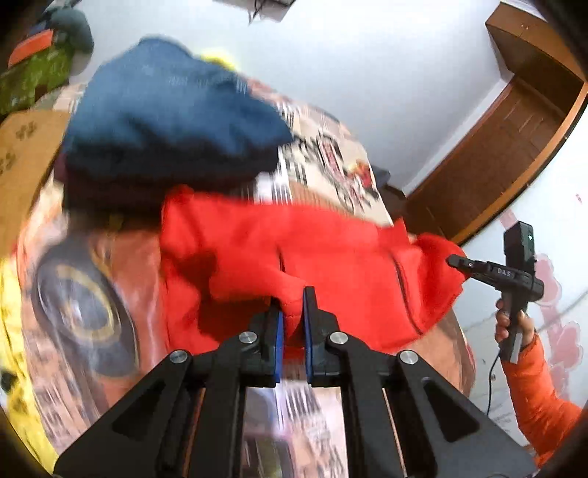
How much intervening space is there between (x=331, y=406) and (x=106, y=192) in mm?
309

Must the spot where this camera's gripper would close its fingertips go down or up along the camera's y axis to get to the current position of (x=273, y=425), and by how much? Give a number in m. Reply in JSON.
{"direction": "down", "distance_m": 0.139}

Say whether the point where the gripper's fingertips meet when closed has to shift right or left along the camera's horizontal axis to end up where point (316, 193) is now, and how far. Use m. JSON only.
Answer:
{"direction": "right", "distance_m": 0.042}

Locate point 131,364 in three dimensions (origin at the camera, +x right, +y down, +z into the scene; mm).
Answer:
(-159, 124, 151)

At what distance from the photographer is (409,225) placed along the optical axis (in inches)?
78.74

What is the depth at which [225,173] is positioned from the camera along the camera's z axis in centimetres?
22.7

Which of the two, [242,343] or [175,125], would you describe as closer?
[242,343]

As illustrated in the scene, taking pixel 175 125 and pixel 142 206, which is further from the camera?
pixel 142 206

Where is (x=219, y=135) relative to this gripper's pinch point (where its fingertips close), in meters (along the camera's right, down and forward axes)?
(-0.067, -0.126, 0.052)

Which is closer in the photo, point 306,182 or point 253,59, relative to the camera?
point 306,182

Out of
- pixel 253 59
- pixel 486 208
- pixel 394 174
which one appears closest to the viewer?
pixel 253 59

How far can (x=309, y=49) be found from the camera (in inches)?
39.08

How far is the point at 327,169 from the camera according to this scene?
0.608 meters

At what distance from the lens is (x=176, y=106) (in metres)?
0.155

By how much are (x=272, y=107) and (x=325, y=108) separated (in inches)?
55.21

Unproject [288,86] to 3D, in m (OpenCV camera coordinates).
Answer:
(-0.036, -0.948, 1.195)

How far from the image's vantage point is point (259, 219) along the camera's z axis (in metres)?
0.267

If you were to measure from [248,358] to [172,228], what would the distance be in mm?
170

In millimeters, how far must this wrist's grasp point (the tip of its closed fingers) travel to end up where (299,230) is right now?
169

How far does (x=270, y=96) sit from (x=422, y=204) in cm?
198.3

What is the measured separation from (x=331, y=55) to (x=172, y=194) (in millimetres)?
1398

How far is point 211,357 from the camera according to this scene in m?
0.068

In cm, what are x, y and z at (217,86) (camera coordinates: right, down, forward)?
(-9.7, -18.9, 22.6)

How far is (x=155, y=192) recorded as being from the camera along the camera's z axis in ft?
0.667

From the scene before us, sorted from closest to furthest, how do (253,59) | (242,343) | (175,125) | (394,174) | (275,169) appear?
(242,343)
(175,125)
(275,169)
(253,59)
(394,174)

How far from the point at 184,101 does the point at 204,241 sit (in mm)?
138

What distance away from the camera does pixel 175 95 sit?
16.6 cm
